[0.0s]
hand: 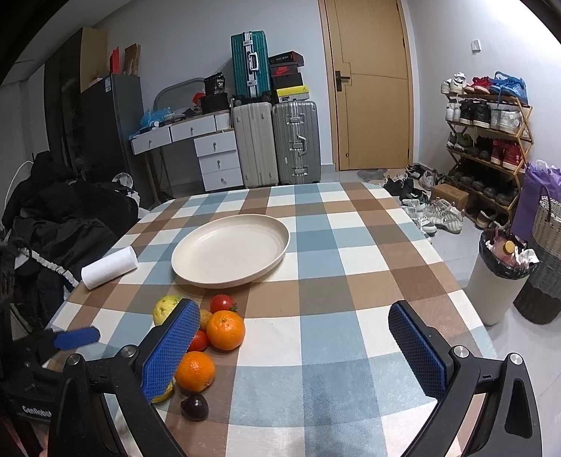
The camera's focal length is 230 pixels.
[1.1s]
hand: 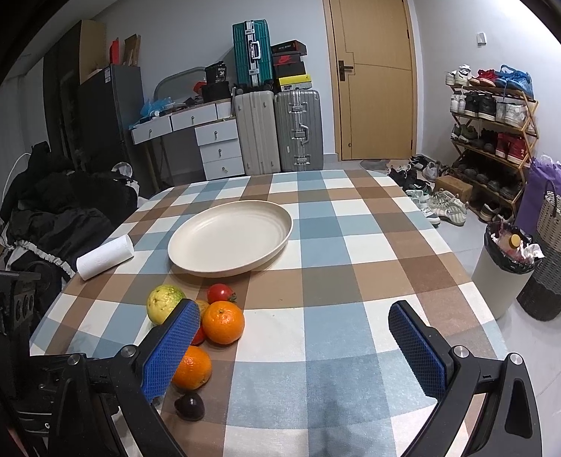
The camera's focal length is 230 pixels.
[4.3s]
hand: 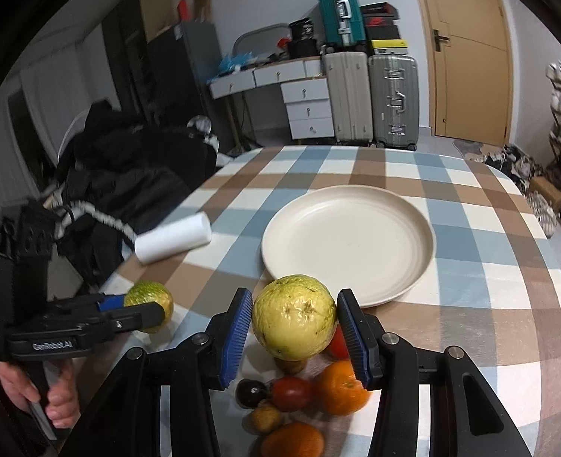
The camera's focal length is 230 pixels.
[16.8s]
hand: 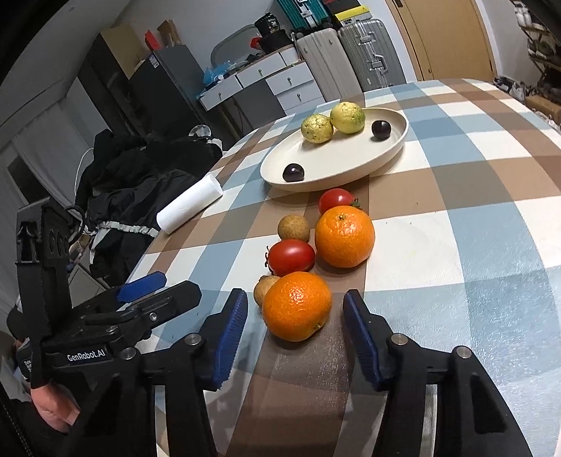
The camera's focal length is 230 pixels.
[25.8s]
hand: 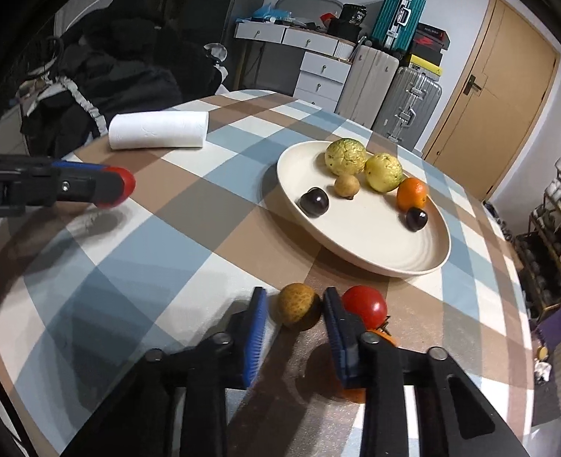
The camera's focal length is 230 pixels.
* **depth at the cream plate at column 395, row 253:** 19.1 cm
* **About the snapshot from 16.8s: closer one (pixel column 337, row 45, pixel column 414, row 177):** pixel column 414, row 177
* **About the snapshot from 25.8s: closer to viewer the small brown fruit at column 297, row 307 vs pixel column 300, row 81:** the small brown fruit at column 297, row 307
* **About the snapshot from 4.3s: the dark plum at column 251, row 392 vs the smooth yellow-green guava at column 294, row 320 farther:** the dark plum
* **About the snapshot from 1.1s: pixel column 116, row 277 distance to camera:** 30.8 cm
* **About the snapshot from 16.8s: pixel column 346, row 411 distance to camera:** 8.6 cm
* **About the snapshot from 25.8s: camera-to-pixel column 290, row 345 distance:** 12.2 cm
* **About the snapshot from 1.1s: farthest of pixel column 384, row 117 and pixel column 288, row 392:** pixel column 384, row 117
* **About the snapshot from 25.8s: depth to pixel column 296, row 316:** 11.6 cm
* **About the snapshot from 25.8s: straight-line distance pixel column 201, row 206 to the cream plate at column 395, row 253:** 17.6 cm
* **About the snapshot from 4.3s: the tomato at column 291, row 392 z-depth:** 12.8 cm
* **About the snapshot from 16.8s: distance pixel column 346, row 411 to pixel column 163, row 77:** 236.4 cm
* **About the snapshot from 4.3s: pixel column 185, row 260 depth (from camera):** 30.5 cm
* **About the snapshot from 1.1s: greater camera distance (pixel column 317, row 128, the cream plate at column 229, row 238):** pixel column 317, row 128
